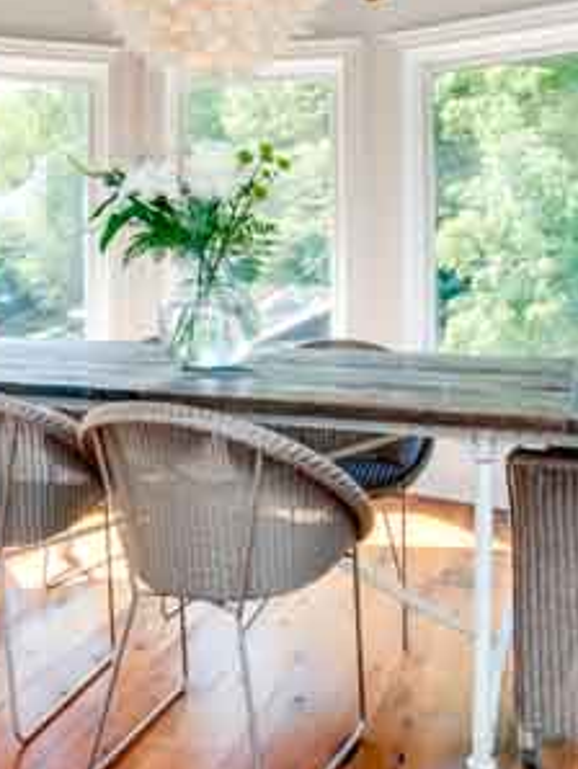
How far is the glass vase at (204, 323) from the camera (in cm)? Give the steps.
Opposite edges: (161, 322), (258, 323)
Real size ≈ 26.2 cm
Size in the image = √((258 − 161)² + (323 − 322)²) = 97 px
Focal length ≈ 900 px
Depth = focal length × real size ÷ size in the image = 900 × 26.2 ÷ 97 = 243.1 cm
